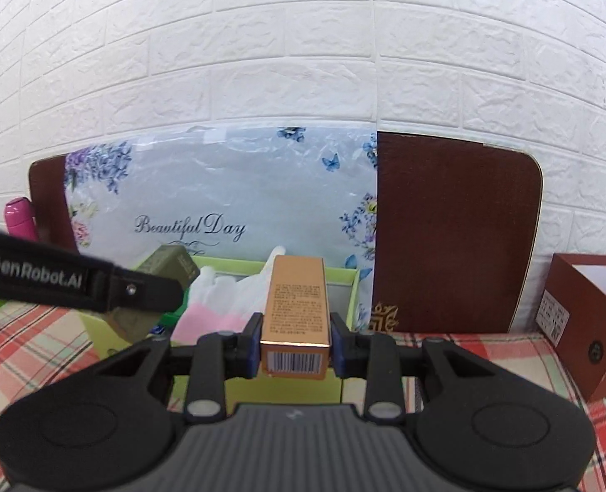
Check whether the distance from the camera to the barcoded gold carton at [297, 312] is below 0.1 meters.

no

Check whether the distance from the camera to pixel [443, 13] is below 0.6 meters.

yes

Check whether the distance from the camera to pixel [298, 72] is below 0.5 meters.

yes

